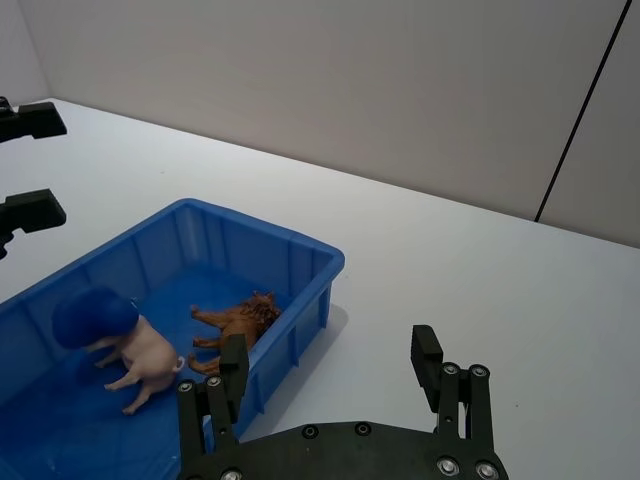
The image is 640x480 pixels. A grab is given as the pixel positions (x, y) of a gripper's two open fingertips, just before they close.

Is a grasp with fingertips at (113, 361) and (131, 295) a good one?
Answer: Yes

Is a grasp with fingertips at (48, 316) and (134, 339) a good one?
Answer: No

